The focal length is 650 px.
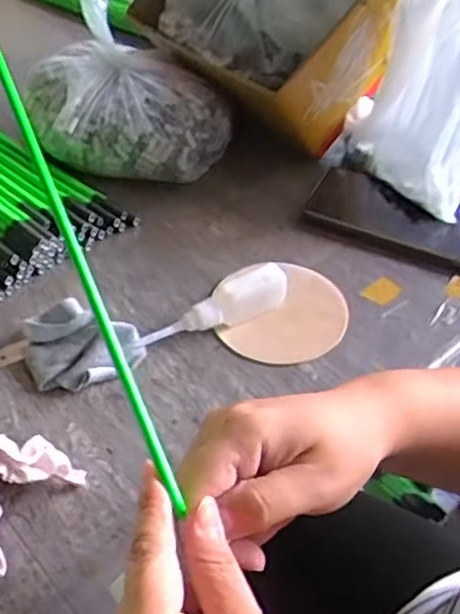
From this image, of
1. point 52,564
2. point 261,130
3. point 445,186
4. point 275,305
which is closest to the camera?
point 52,564

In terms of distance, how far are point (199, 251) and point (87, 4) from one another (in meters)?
0.229

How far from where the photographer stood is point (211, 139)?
62.4cm

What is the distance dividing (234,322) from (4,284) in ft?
0.634

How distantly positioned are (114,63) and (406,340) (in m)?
0.368

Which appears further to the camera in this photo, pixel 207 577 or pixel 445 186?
pixel 445 186

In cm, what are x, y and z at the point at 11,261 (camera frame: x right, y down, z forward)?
(-18.0, -3.8, 52.2)

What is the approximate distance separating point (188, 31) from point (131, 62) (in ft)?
0.202

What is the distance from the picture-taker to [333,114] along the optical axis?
0.610 meters

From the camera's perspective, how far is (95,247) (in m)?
0.561

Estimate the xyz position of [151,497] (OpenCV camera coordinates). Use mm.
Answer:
(-31, 74, 248)

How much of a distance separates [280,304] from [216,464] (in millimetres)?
263

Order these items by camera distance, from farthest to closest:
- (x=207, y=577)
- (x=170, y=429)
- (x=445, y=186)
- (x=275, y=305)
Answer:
1. (x=445, y=186)
2. (x=275, y=305)
3. (x=170, y=429)
4. (x=207, y=577)

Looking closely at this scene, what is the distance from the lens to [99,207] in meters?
0.583

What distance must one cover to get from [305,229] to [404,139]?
11.2 centimetres

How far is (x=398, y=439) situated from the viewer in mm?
310

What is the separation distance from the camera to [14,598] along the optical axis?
36.2 cm

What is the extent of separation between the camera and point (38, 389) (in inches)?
18.20

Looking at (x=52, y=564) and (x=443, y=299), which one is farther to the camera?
(x=443, y=299)

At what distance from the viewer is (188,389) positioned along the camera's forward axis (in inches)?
18.51

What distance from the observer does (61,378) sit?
0.460 meters

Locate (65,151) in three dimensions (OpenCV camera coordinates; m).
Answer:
(-0.157, -0.147, 0.614)
